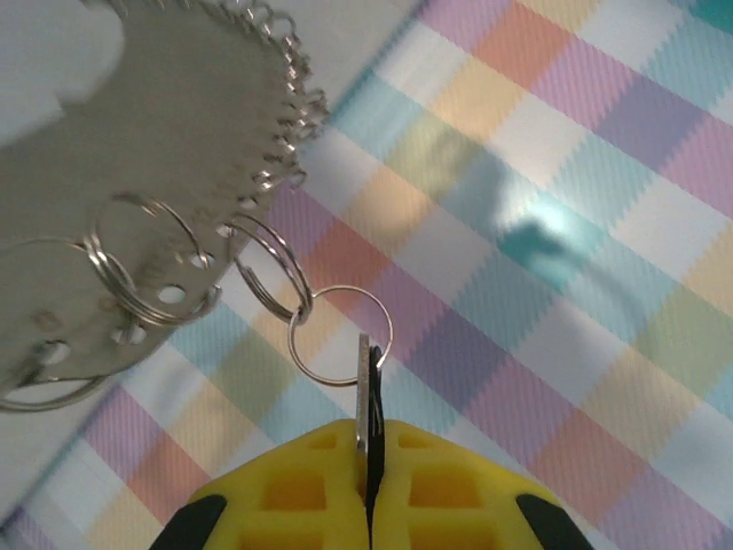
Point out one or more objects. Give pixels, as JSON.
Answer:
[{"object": "small split ring", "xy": [340, 336]}, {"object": "keyring", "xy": [123, 291]}, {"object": "black tag", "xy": [367, 395]}]

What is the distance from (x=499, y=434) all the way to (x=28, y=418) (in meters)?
0.504

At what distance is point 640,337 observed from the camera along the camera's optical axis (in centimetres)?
48.5

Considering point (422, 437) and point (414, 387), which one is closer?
point (422, 437)

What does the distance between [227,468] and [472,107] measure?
1.765ft

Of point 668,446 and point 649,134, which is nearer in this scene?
point 668,446

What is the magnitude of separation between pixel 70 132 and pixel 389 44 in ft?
1.343

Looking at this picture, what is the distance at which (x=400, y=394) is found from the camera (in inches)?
20.68

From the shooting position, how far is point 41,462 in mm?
542

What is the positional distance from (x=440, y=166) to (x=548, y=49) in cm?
19.2

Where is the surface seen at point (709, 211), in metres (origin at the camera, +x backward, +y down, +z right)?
(-0.487, -0.071, 0.381)

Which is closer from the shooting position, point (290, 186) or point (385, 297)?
point (385, 297)

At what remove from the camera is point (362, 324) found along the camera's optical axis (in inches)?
21.35

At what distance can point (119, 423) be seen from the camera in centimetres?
58.6

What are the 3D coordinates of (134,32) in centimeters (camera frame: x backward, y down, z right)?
(-28.8, -15.8, -14.7)

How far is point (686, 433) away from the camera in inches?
18.31

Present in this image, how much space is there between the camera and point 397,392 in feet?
1.726

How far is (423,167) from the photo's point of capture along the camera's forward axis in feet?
1.807
